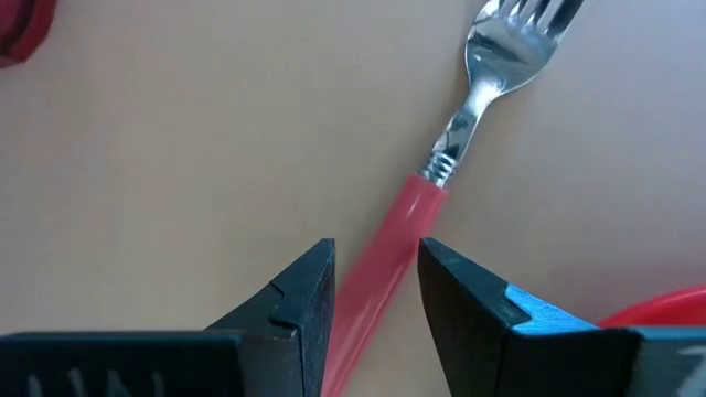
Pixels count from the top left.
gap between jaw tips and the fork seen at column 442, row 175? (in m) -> 0.034 m
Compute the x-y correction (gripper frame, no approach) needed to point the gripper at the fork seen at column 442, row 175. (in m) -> right: 0.020 m, then up: 0.021 m
